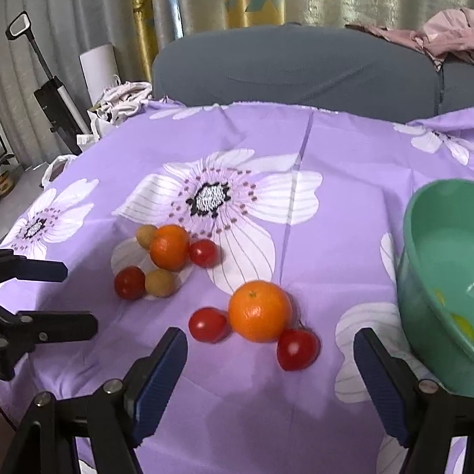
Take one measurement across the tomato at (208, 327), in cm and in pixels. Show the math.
True span ≈ 2.7 cm
Edges: (204, 307), (212, 343)
Span in pixels = √((212 - 204)² + (343 - 307)²) = 37 px
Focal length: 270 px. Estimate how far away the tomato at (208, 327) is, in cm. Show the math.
Depth = focal length · true span / span in pixels = 270 · 2.7 / 37 = 19.7 cm
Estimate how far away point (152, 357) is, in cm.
8.5
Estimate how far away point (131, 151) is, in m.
0.424
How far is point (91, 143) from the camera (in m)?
0.775
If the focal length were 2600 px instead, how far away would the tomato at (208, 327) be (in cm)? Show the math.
Depth = focal length · true span / span in pixels = 2600 · 2.7 / 37 = 189.7 cm
